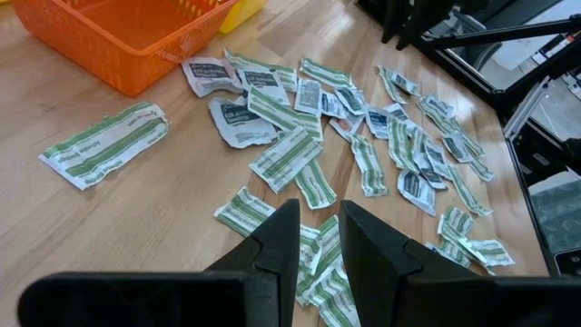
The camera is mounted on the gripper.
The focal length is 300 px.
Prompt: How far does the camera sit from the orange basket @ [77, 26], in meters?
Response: 0.186 m

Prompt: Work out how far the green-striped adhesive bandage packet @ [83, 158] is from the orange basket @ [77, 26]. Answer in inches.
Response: 3.3 in

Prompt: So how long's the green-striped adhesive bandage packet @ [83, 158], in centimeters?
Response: 8.3 cm

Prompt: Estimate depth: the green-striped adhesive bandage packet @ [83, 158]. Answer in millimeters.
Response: 192 mm

